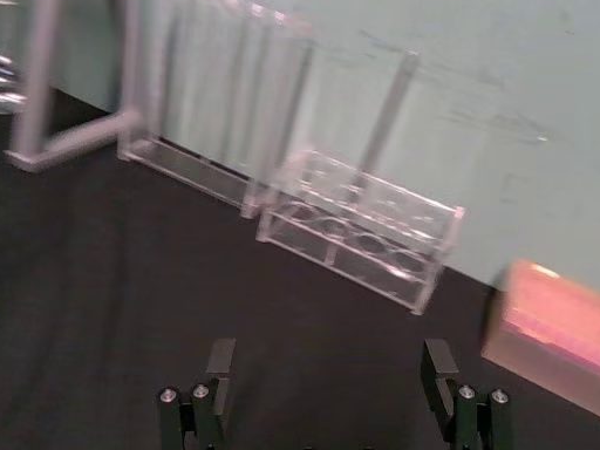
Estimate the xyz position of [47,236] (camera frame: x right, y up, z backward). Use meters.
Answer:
(-0.195, -0.008, -0.359)

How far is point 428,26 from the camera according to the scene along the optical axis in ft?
1.24

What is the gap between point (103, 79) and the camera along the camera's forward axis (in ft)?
1.79

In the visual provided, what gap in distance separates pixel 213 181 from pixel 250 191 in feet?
0.20

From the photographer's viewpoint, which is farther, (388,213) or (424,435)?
(388,213)

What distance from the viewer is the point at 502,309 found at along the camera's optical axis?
373 millimetres

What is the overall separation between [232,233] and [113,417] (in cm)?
19.3

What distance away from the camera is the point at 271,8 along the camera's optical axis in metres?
0.38

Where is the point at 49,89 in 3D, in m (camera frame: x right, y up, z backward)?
(-0.220, 0.120, -0.404)

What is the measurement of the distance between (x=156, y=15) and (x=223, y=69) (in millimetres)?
84

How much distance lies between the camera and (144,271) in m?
0.35

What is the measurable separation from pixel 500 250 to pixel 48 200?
41.1 centimetres

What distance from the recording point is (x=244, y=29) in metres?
0.45

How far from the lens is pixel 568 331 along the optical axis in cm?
33.9

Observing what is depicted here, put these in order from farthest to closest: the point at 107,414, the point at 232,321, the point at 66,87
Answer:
the point at 66,87
the point at 232,321
the point at 107,414

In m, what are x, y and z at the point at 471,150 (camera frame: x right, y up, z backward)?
(0.154, 0.067, -0.407)

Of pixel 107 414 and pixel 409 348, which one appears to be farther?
pixel 409 348

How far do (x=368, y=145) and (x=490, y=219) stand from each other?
0.13 meters

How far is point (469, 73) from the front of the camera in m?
0.38

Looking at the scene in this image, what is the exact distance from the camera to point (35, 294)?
12.31 inches

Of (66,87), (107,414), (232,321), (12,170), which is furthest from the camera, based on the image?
(66,87)

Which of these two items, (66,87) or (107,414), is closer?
(107,414)

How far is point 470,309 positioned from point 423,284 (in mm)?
60
